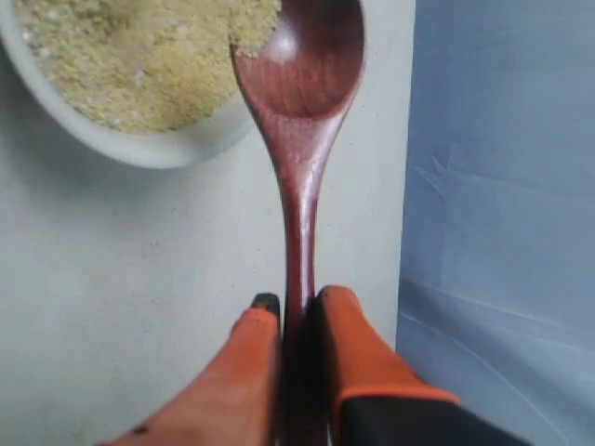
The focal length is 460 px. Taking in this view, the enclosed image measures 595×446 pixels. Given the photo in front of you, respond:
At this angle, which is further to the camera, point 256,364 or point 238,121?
point 238,121

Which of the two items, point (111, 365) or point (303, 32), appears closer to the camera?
point (303, 32)

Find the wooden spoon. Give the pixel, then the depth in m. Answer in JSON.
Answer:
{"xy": [300, 112], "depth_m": 0.117}

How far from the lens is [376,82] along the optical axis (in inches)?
15.84

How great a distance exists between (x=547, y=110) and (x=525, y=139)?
4.2 cm

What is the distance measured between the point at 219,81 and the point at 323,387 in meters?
0.133

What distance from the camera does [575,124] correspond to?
0.502 metres

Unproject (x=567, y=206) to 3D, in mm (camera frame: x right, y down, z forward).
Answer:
(323, 3, 552)

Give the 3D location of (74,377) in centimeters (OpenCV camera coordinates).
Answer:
(-11.2, 8.8, 23.5)

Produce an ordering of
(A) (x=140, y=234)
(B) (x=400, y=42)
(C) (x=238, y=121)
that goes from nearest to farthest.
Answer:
(C) (x=238, y=121), (A) (x=140, y=234), (B) (x=400, y=42)

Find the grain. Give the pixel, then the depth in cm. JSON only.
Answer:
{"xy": [131, 57], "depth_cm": 15.6}

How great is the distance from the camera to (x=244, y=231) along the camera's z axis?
313 millimetres

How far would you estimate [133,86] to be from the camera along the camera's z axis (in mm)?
161

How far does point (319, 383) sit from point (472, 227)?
0.590 metres

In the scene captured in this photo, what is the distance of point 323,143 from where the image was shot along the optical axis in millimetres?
117

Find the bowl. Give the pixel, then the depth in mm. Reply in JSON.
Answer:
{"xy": [138, 148], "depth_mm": 157}

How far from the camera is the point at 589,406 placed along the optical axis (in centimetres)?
67.6

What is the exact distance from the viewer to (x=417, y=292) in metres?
0.770

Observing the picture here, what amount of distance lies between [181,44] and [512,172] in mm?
506

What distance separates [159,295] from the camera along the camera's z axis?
0.265 metres
